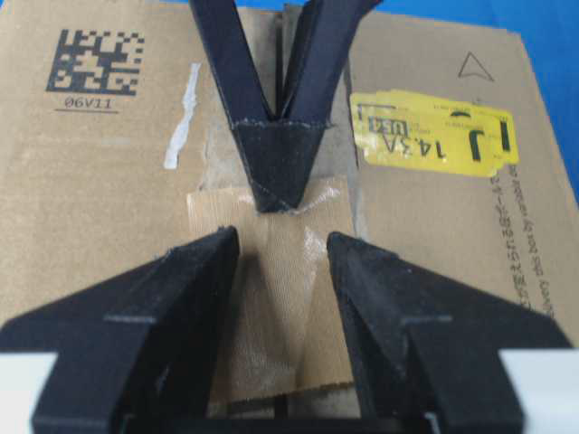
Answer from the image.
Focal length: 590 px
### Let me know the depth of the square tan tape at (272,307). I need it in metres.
around 0.160 metres

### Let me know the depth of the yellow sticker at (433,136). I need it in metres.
around 0.206 metres

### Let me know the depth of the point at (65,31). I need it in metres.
around 0.210 metres

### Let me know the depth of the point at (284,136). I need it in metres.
around 0.154 metres

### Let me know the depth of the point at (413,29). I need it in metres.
around 0.231 metres

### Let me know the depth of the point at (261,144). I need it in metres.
around 0.156 metres

